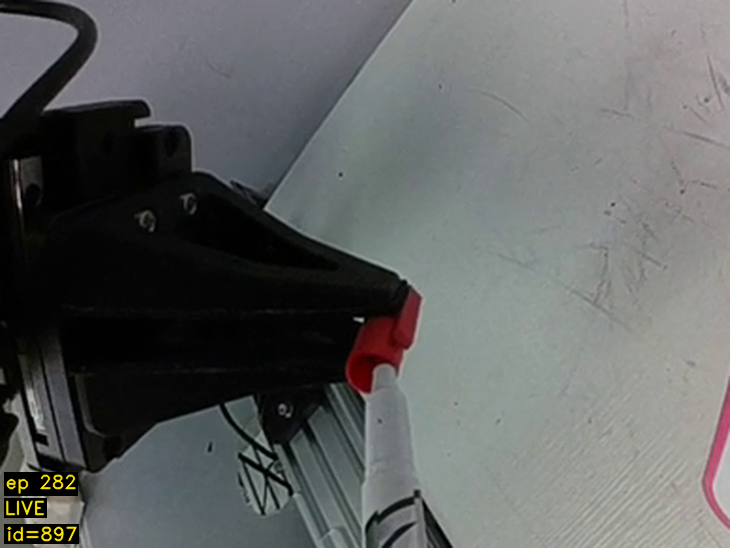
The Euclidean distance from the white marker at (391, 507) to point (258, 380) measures 62 millimetres.
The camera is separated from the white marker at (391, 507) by 98 millimetres.
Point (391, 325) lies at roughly 147 millimetres from the camera.
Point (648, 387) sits 347 millimetres from the camera.
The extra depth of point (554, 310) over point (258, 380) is 258 millimetres.
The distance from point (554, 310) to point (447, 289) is 96 millimetres.
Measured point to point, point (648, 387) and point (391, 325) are 261 millimetres apart.
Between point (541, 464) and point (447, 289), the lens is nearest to point (541, 464).
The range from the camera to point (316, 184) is 646 millimetres.
